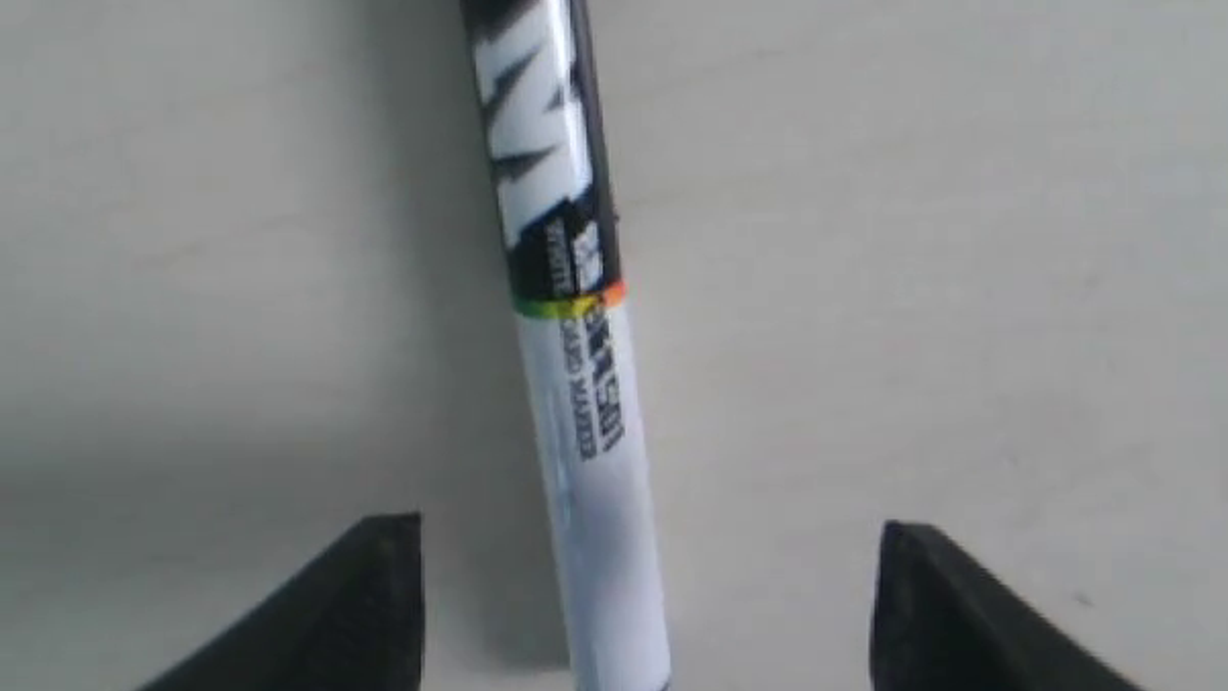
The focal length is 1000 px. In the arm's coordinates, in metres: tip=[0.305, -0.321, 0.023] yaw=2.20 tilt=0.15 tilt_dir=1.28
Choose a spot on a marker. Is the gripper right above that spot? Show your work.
Marker: pixel (587, 456)
Where the gripper would land: (647, 486)
Offset right in the picture ≈ -0.009 m
Offset up in the picture ≈ 0.006 m
Picture right, in the arm's axes = (cos(yaw), sin(yaw)) = (cos(2.20), sin(2.20)) = (-0.589, 0.808)
Picture up, in the arm's axes = (-sin(yaw), cos(yaw)) = (-0.808, -0.589)
Move = offset right · picture right + offset up · picture up = -0.009 · (-0.589, 0.808) + 0.006 · (-0.808, -0.589) = (0.000, -0.011) m
Goal = tip + move = (0.305, -0.321) + (0.000, -0.011) = (0.305, -0.332) m
Length of the move = √(0.000² + (-0.011)²) = 0.011 m
Lined up (within 0.02 m)? 0.011 < 0.02, so yes
